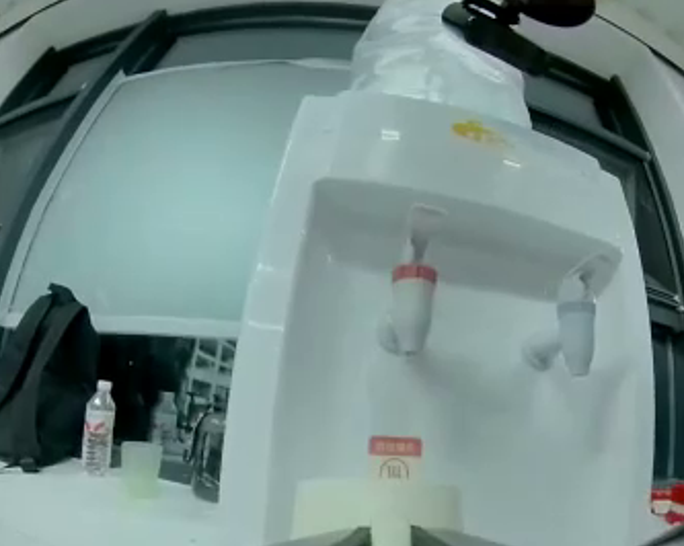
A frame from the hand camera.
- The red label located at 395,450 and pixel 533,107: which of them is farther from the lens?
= pixel 533,107
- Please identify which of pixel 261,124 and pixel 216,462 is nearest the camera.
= pixel 216,462
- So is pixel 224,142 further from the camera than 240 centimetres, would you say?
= no
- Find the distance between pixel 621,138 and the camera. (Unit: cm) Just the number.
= 113.0
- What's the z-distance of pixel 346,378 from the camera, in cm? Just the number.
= 18.6
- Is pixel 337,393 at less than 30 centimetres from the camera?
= yes
